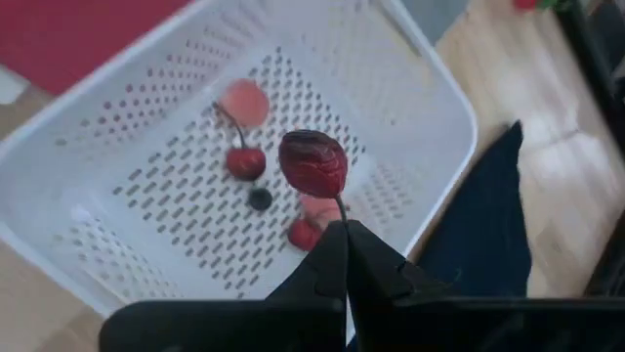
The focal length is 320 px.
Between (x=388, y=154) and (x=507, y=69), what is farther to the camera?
(x=507, y=69)

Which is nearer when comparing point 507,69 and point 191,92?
point 191,92

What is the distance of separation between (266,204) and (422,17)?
22.8cm

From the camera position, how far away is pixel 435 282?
6.5cm

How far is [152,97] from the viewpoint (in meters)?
0.187

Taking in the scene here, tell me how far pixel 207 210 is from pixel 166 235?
28mm

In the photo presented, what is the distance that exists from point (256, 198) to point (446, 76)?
5.97 inches

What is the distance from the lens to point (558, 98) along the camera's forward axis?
387 millimetres

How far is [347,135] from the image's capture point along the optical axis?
254mm

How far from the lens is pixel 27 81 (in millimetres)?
169

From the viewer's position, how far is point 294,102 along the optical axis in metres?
0.237

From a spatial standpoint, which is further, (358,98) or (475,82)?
(475,82)

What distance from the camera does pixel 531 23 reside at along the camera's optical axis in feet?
1.231

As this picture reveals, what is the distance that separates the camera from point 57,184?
172 millimetres

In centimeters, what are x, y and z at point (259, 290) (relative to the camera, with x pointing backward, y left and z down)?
(-21.6, 3.7, 7.7)

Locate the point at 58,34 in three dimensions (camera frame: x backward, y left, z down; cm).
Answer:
(-17.1, 13.9, -7.8)

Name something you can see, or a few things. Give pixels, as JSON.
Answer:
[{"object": "small dark red fruit", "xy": [312, 163]}, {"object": "white tupperware", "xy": [431, 93]}]

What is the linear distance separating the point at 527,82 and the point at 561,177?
0.121m
